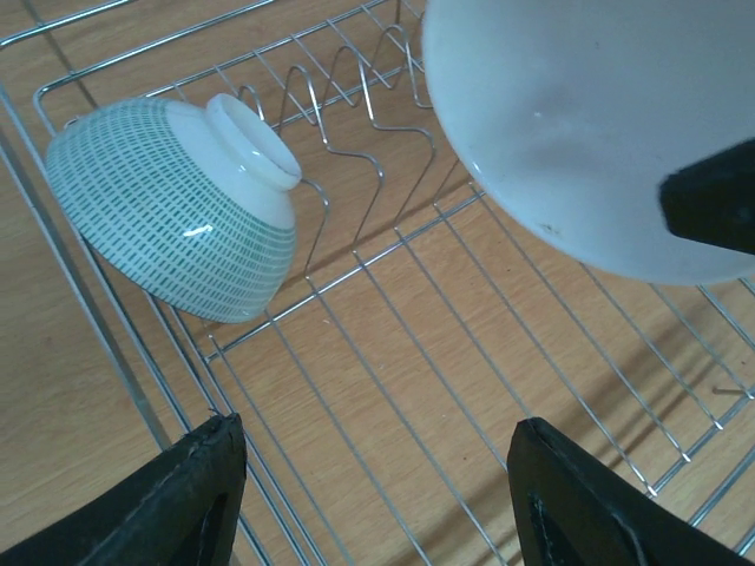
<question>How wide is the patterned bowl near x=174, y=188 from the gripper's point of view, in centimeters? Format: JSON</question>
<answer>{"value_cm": 9.5}</answer>
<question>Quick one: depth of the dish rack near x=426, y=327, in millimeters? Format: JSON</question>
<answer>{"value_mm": 288}</answer>
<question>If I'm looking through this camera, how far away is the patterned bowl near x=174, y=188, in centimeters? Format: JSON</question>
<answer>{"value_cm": 16.2}</answer>
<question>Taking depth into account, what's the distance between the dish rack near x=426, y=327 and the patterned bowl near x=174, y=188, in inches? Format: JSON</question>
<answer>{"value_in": 6.9}</answer>
